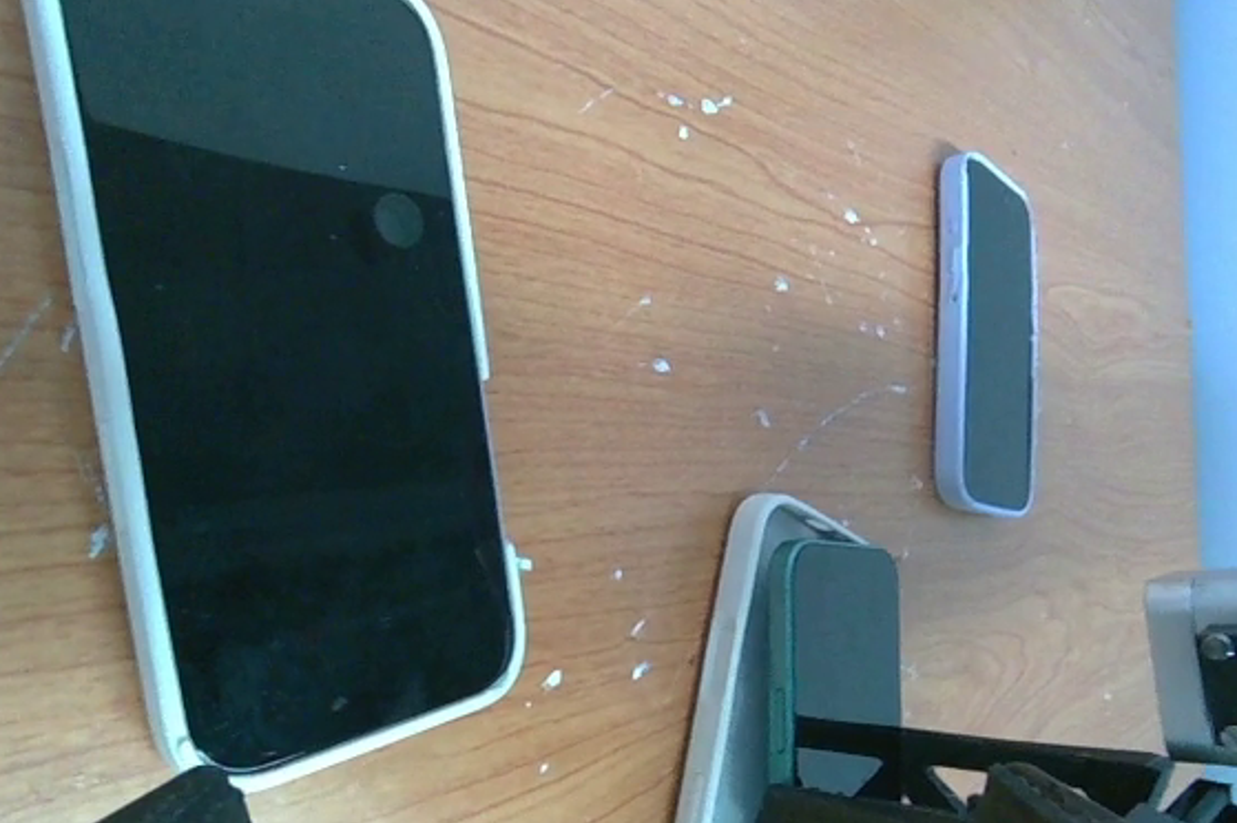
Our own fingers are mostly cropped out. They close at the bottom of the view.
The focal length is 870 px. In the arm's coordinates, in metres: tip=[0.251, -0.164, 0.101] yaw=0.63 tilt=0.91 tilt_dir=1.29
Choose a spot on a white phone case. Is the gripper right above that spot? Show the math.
White phone case: at (89, 288)
Where the gripper would land: (286, 725)
Error right in the image ≈ -0.033 m
Error up in the image ≈ 0.071 m
Image right, in the arm's axes = (cos(yaw), sin(yaw)) = (cos(0.63), sin(0.63)) = (0.808, 0.589)
Image up, in the arm's axes = (-sin(yaw), cos(yaw)) = (-0.589, 0.808)
Move = error right × image right + error up × image up = -0.033 × (0.808, 0.589) + 0.071 × (-0.589, 0.808) = (-0.068, 0.038) m
Goal = tip + move = (0.251, -0.164) + (-0.068, 0.038) = (0.183, -0.126) m
Distance to move = √((-0.068)² + 0.038²) = 0.078 m
Lined up (within 0.02 m)? 0.078 ≥ 0.02, so no
